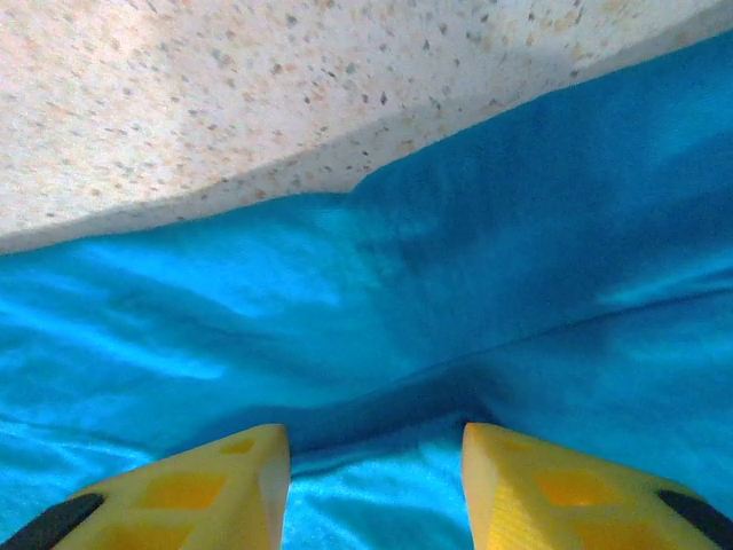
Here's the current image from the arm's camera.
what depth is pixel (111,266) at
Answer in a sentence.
I'd estimate 18.2cm.
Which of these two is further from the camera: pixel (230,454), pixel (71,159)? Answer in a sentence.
Pixel (71,159) is the more distant one.
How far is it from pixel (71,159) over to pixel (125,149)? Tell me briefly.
Just about 3.8cm.
